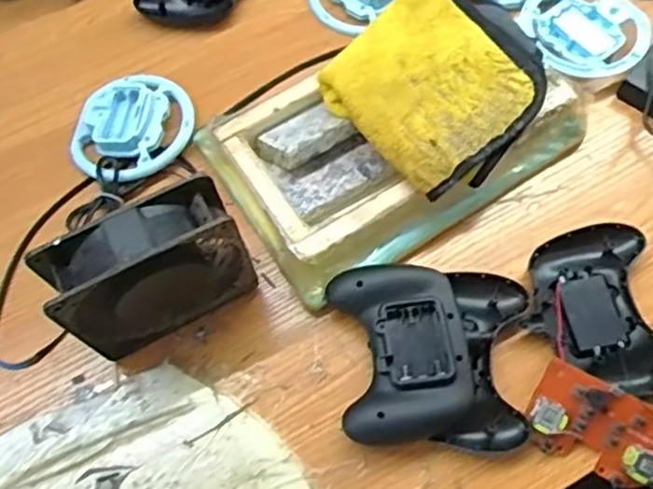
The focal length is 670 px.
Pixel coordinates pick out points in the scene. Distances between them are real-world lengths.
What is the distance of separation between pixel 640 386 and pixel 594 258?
95 mm

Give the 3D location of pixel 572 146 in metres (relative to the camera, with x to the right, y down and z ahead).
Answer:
(0.198, -0.079, 0.539)

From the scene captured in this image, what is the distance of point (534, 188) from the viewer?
527 mm

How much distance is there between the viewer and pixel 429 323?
1.503 ft

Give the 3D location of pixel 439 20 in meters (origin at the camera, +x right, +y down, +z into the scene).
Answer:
(0.088, -0.173, 0.517)

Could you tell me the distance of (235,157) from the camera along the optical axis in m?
0.49

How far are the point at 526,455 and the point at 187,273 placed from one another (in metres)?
0.25

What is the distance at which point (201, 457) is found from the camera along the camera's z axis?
17.63 inches

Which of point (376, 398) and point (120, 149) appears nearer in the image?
point (376, 398)

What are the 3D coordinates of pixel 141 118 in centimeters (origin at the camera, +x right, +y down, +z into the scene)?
(-14.8, -10.1, 53.5)

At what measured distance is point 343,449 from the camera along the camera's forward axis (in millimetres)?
448

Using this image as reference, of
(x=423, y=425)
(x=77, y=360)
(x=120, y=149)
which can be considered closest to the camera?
(x=423, y=425)

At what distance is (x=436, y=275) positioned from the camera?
47.3cm

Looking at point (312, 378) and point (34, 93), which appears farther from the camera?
point (34, 93)

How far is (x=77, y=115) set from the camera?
0.56 meters

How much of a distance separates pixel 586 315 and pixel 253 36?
0.37 m

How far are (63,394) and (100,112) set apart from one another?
0.735 feet

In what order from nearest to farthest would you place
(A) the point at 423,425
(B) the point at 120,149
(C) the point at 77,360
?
1. (A) the point at 423,425
2. (C) the point at 77,360
3. (B) the point at 120,149

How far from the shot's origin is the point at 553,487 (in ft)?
1.44

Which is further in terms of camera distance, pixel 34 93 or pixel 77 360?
pixel 34 93

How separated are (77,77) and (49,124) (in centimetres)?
4.8

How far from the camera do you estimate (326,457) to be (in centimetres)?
44.6

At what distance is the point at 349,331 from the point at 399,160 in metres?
0.13
